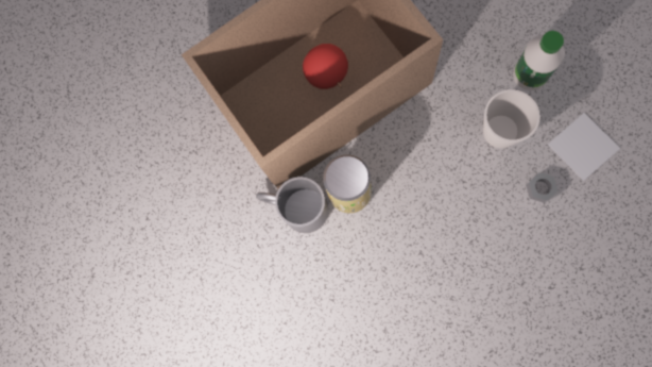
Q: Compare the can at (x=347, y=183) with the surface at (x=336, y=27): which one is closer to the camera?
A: can at (x=347, y=183)
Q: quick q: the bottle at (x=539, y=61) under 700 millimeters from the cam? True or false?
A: false
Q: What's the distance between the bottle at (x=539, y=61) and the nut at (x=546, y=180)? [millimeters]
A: 180
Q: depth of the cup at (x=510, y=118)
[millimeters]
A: 999
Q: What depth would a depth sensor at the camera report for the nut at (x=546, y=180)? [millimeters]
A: 965
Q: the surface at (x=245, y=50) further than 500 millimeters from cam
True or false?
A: true
